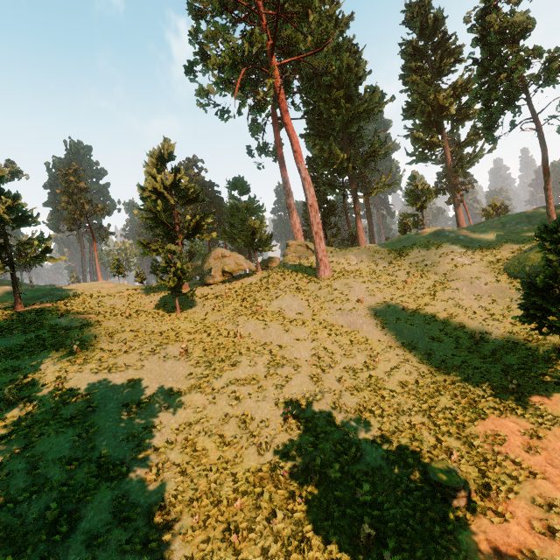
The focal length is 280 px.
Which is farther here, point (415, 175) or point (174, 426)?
point (415, 175)

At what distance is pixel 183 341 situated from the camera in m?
19.3

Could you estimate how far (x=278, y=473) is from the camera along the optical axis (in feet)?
36.9

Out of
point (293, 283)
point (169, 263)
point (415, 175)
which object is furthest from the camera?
point (415, 175)

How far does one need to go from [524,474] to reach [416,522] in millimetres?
4804

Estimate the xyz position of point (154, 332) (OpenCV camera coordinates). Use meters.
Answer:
(-9.20, 3.81, 20.52)

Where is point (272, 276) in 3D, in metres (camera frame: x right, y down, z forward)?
(-0.88, -0.46, 32.97)

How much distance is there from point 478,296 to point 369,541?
21.5 m

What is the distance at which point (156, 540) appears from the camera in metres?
8.79

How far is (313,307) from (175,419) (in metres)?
14.0

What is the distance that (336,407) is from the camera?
1434 cm

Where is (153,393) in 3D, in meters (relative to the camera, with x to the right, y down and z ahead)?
(-6.72, 6.02, 14.88)

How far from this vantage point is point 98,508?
9.30 metres

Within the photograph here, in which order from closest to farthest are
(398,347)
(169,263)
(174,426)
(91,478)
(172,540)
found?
(172,540) < (91,478) < (174,426) < (398,347) < (169,263)

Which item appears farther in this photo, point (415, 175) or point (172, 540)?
point (415, 175)

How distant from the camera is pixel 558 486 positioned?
391 inches

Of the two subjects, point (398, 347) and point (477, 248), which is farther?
point (477, 248)

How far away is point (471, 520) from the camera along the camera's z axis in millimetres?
9562

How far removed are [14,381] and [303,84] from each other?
3802 cm

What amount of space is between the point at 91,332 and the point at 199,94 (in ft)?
69.9

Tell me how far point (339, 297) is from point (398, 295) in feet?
18.7

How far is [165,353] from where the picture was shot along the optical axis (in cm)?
1773

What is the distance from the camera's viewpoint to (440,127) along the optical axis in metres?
45.2
